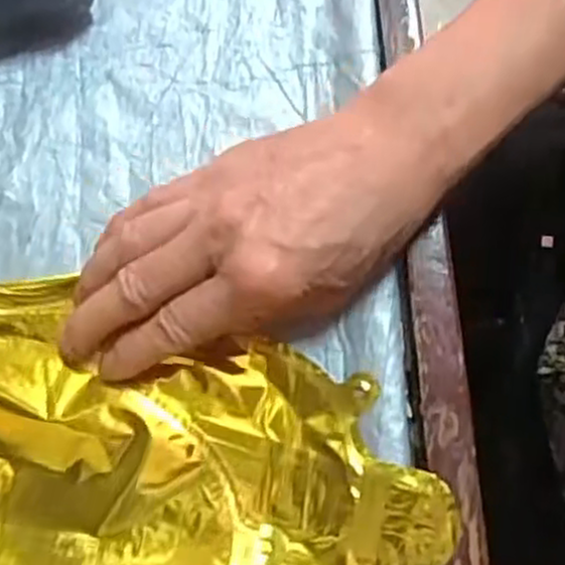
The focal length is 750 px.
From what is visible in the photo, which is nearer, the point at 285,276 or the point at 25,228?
the point at 285,276

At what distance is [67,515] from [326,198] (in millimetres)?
167

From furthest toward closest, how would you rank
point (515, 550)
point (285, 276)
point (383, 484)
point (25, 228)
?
point (515, 550), point (25, 228), point (383, 484), point (285, 276)

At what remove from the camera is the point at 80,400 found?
13.32 inches

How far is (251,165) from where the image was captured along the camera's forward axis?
0.300 metres

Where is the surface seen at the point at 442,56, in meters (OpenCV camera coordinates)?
(0.067, -0.095, 0.305)

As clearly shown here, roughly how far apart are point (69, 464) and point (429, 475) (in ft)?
0.491

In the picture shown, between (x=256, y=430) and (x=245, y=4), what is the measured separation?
20.8cm

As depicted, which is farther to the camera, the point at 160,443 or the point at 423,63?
the point at 160,443

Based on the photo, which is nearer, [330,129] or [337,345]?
[330,129]

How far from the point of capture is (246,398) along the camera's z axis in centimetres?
33.6

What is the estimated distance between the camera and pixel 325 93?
1.182 ft

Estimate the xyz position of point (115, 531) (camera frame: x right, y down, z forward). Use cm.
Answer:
(-6.7, 9.9, 32.5)

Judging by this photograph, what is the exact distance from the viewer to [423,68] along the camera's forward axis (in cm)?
30.3

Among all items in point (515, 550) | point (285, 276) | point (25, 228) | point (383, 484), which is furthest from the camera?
point (515, 550)

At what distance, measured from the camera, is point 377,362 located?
0.331 m

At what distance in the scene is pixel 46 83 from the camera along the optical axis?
0.367 metres

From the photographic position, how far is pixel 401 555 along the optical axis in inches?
12.27

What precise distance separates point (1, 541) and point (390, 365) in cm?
17.0

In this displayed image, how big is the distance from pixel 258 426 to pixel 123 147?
14.4 cm

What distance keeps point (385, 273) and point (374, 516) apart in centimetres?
10.0

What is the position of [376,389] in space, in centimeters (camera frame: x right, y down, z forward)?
(4.1, 4.5, 32.9)

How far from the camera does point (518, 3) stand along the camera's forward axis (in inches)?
11.84
